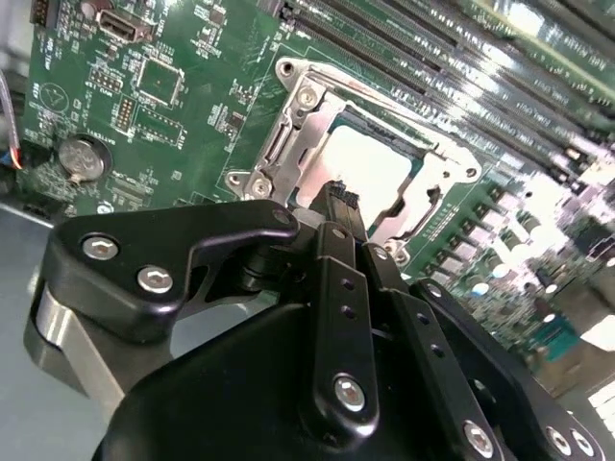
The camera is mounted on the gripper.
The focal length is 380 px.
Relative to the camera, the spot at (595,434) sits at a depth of 188 mm.
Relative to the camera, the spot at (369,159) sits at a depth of 162 mm.
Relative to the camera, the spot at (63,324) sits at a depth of 74 mm.
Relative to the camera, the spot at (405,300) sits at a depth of 100 mm.
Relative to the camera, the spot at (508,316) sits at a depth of 220 mm.
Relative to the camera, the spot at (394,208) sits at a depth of 179 mm.
